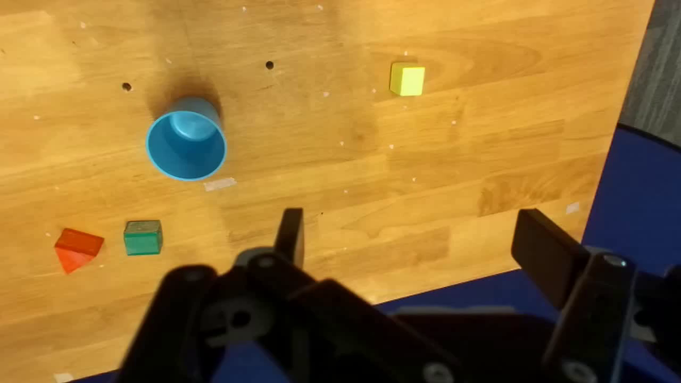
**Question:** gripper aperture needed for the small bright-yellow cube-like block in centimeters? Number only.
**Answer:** 4.2

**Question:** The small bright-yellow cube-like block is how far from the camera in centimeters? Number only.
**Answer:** 49.2

